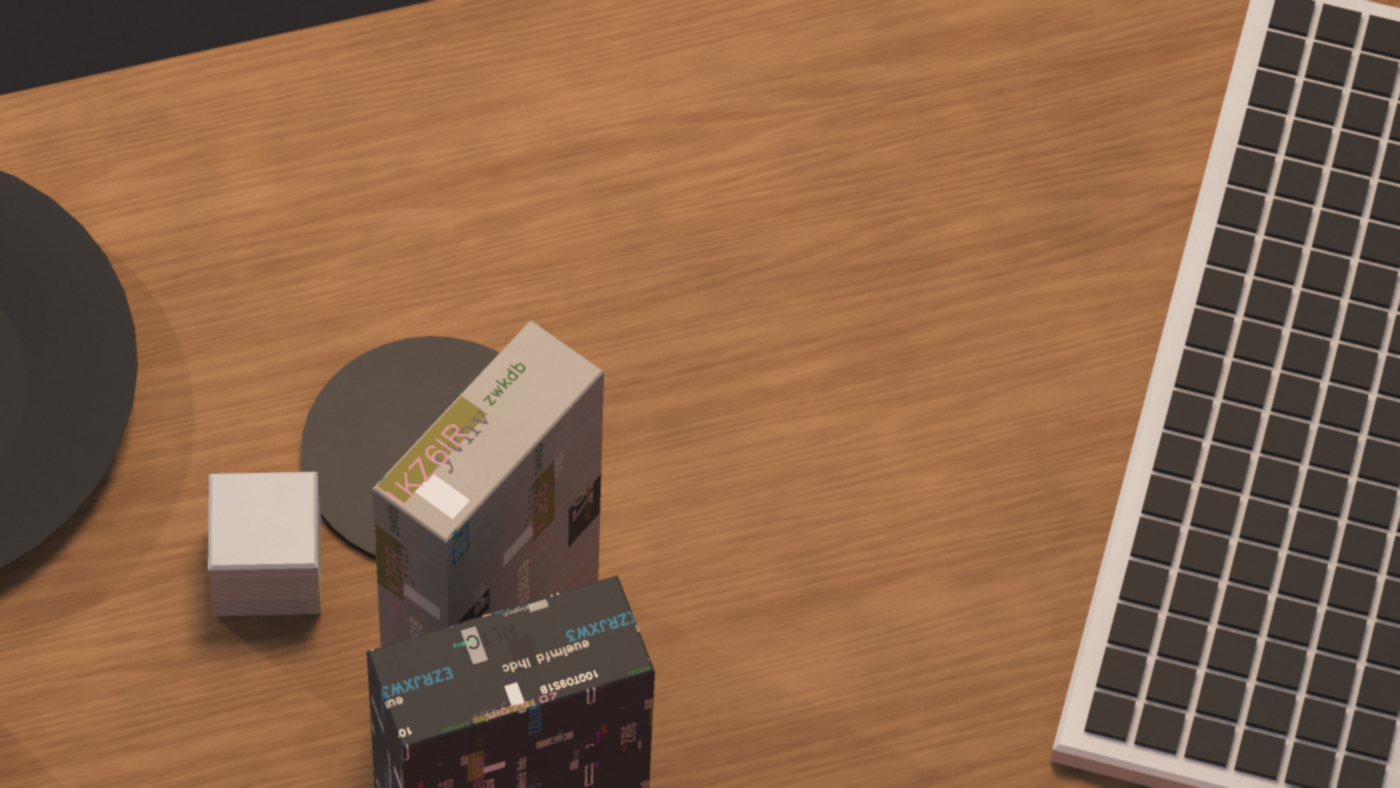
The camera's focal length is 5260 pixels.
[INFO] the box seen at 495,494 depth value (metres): 1.82
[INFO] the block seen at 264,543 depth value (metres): 1.95
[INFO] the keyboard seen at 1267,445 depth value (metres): 2.01
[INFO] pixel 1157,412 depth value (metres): 2.02
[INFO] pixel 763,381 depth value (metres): 2.03
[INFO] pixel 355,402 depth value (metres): 2.02
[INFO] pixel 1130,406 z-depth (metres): 2.03
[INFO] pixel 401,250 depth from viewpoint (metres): 2.06
